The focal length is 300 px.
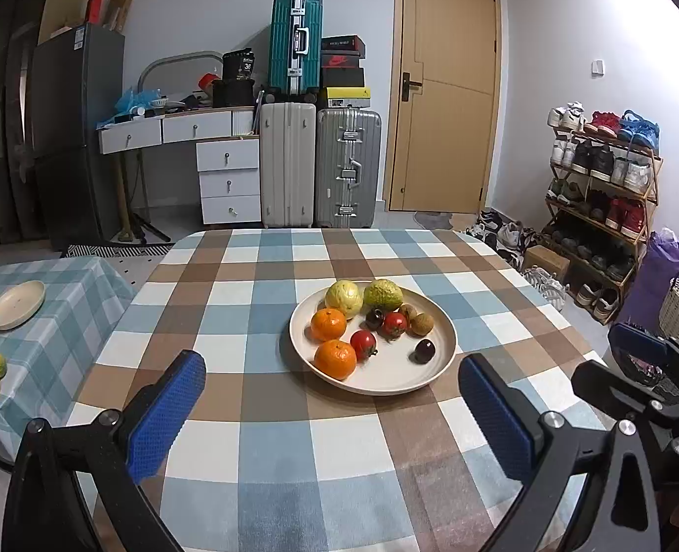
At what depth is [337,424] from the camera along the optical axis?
0.975 ft

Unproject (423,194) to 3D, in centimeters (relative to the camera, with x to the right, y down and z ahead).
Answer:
(76.8, -73.7, 263.1)

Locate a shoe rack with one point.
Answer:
(599, 202)

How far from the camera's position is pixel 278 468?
24.5 cm

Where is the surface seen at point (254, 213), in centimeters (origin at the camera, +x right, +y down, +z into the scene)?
(-56.8, -41.3, 194.2)

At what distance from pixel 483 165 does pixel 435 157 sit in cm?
53.9

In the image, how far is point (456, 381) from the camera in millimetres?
355

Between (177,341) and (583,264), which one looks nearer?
(177,341)

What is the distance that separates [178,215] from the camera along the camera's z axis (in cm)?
233.2

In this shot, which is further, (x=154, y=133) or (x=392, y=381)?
(x=154, y=133)

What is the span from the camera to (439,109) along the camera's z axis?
2.27 m

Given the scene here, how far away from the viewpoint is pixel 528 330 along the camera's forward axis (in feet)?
1.45

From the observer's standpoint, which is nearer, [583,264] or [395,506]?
[395,506]

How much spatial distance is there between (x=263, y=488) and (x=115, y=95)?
2.63 metres

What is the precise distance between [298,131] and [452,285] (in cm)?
153.1

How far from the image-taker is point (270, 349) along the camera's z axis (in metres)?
0.39

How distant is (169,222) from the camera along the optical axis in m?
2.20

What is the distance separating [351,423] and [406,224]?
88.45 inches

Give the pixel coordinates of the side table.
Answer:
(67, 282)

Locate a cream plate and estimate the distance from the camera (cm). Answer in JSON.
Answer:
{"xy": [439, 365], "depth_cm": 36.1}
